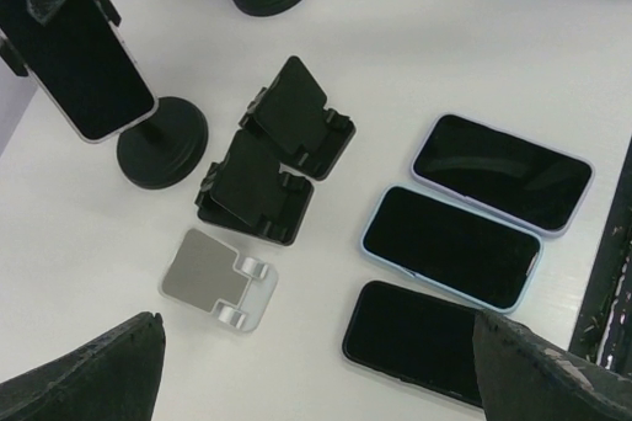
Width of the phone at x=512, y=176 greater than 3 cm?

Yes

Sanity check: how long is the phone at x=512, y=176 really? Measure in centimeters. No need to be exact.

About 15 cm

How much distance lies between the small black stand at x=255, y=198 and the phone at x=512, y=176, point to point? Measure in centimeters. No need to be exact.

About 23 cm

